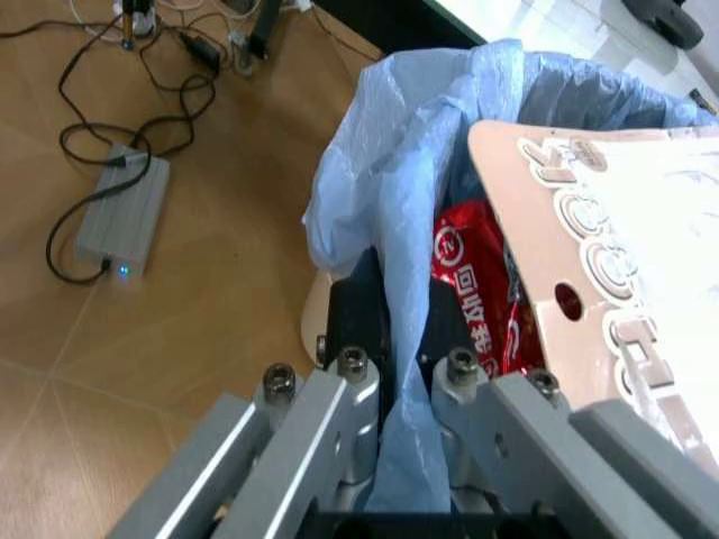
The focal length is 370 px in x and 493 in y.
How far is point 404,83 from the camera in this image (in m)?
0.150

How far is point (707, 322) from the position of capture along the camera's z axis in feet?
0.329

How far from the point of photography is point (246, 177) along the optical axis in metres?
1.070

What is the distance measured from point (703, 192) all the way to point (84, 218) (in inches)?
38.14

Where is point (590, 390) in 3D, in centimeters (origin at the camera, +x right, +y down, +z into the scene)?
(5.8, 2.1, 8.9)

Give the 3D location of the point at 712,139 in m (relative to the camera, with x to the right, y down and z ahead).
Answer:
(0.133, -0.039, 0.135)

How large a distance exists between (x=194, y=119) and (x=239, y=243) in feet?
1.117

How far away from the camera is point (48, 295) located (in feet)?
2.386

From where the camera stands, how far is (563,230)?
104mm

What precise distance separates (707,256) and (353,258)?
0.114 m

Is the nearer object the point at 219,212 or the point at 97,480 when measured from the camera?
the point at 97,480

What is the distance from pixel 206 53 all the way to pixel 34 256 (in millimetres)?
692

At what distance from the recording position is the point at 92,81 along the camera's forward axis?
962 mm

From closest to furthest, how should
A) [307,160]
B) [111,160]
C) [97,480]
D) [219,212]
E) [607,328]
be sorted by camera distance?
[607,328] → [97,480] → [111,160] → [219,212] → [307,160]

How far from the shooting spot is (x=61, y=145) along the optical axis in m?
0.856

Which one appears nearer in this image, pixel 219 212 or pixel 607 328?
pixel 607 328

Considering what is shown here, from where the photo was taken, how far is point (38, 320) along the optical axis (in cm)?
70.3
